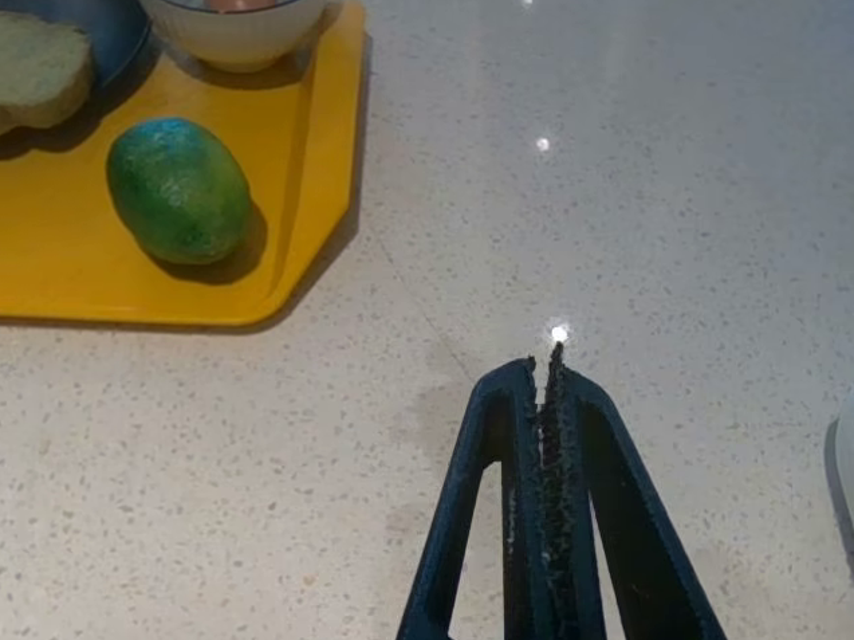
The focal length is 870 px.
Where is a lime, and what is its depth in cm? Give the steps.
Pixel: (172, 169)
Endpoints: (145, 122), (214, 261)
Apparent size = sqrt((214 - 145)**2 + (261 - 122)**2) = 155 px
Real size ~ 7.0 cm
Depth = focal length * real size / apparent size = 870 * 7.0 / 155 = 39.3 cm
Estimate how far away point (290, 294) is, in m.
0.426
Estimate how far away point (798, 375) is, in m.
0.418
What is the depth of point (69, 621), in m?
0.344
